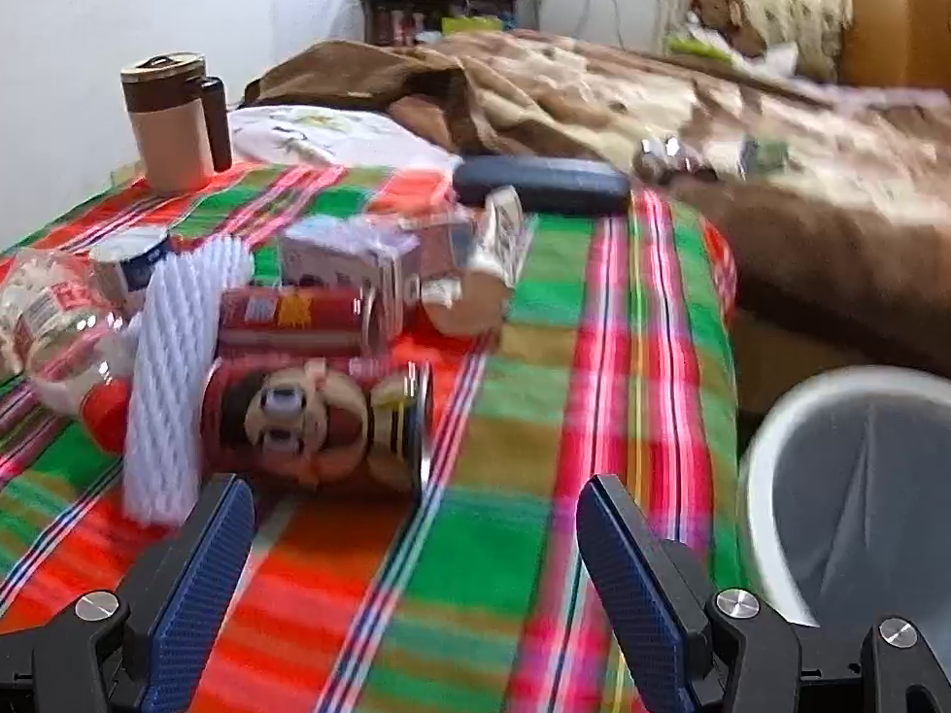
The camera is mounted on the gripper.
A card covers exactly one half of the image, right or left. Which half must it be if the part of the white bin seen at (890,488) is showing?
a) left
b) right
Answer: a) left
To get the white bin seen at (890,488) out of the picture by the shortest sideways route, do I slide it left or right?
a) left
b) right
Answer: b) right
